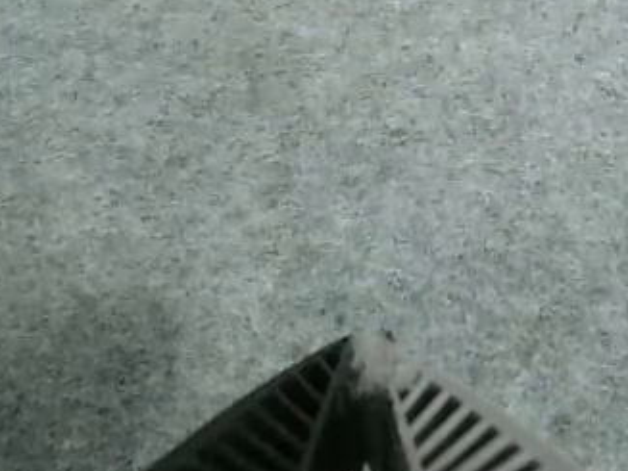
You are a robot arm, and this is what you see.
Between point 148,91 and point 12,260, the greater distance from the camera belongs to point 148,91.
The estimated distance from point 12,260 to point 338,327 is 0.09 m.
Between point 335,66 and point 509,266, the one that lies farther from the camera is point 335,66.
